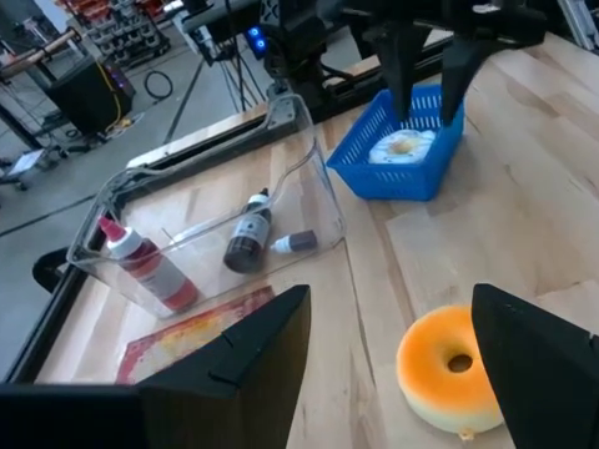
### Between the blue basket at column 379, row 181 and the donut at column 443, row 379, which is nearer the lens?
That's the donut.

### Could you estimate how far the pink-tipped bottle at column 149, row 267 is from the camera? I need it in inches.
Depth: 14.7 in.

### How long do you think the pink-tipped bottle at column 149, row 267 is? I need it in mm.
About 118 mm.

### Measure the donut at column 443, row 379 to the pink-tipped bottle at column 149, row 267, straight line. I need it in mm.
It comes to 281 mm.

